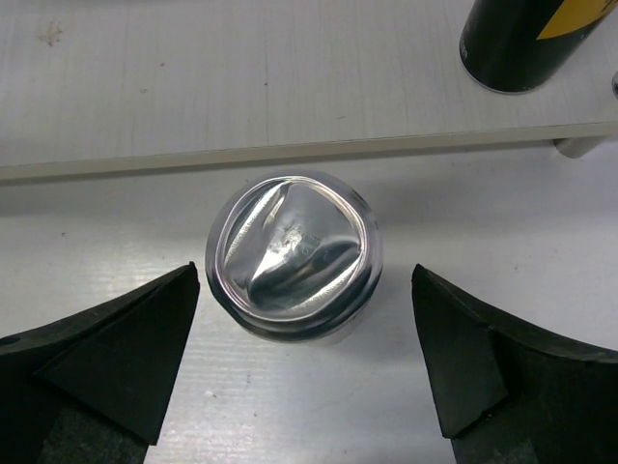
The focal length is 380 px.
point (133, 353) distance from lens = 10 cm
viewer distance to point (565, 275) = 25 cm
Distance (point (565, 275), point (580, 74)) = 13 cm
